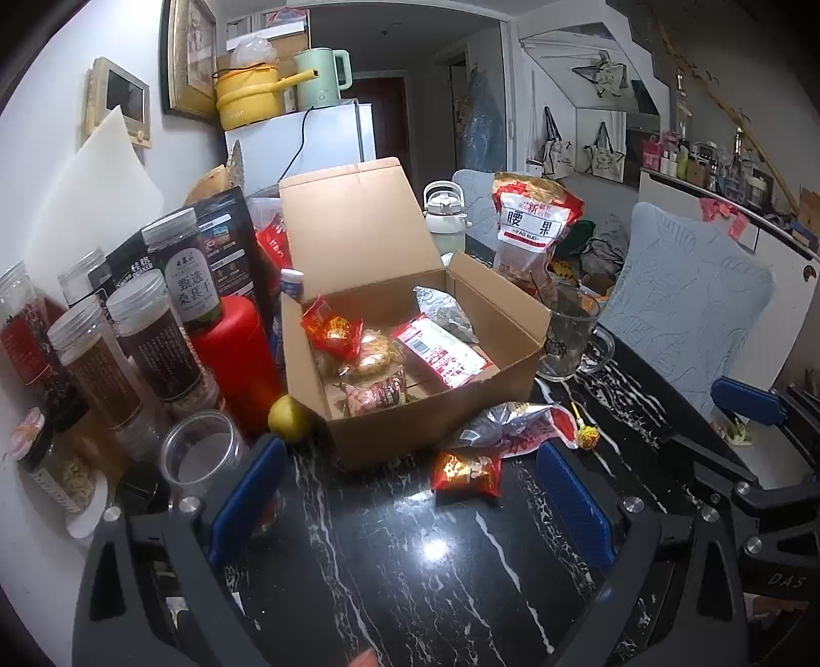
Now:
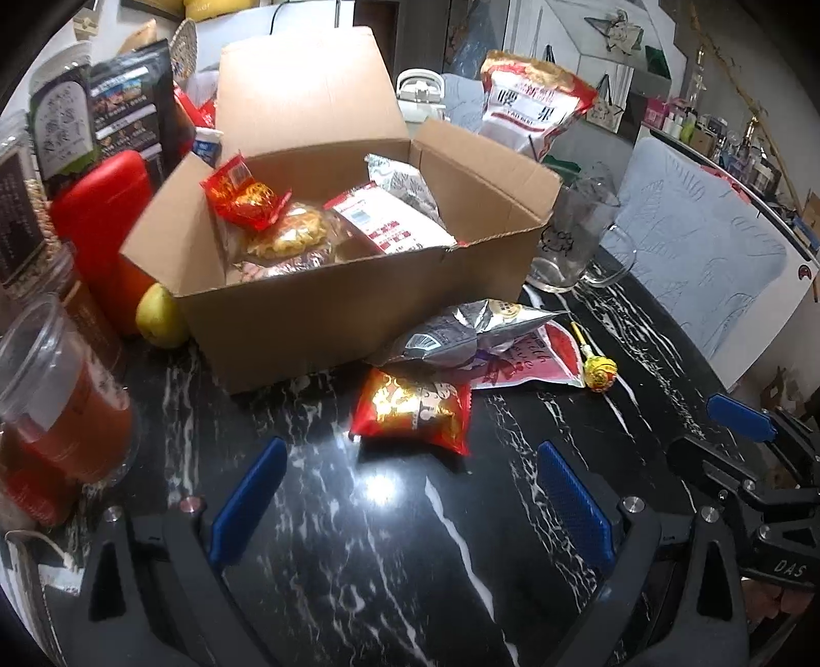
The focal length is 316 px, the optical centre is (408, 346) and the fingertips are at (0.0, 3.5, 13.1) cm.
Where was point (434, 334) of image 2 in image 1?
[476, 429]
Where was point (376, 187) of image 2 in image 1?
[426, 318]
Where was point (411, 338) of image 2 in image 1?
[462, 433]
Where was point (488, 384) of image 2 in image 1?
[511, 454]
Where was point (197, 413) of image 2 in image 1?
[325, 485]
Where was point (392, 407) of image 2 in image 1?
[455, 472]
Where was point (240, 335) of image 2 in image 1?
[362, 439]
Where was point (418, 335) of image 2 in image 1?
[467, 431]
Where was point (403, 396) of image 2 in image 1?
[461, 466]
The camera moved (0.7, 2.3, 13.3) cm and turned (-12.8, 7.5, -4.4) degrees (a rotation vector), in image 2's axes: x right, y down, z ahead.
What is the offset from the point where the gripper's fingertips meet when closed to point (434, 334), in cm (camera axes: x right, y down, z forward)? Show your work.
In image 1: (476, 429)
Lens distortion: too large to triangulate
Estimated depth ≈ 17.5 cm
Right of the camera = (x − centre x) × depth ÷ focal length = (434 − 408) × 17.5 ÷ 316 = 1.4 cm
Down from the camera = (y − centre y) × depth ÷ focal length = (334 − 346) × 17.5 ÷ 316 = -0.7 cm
From the fingertips = (right, down, depth) − fingertips = (1.4, -0.7, 17.5) − (0.0, 3.5, 13.1) = (1.4, -4.2, 4.4) cm
Between the fingers? no
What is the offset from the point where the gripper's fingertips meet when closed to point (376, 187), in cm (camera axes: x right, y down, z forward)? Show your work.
In image 1: (426, 318)
Lens distortion: too large to triangulate
Estimated depth ≈ 28.4 cm
Right of the camera ≈ -3.2 cm
Down from the camera ≈ -15.9 cm
From the fingertips = (right, down, depth) − fingertips = (-3.2, -15.9, 28.4) − (0.0, 3.5, 13.1) = (-3.2, -19.4, 15.3) cm
Between the fingers? no
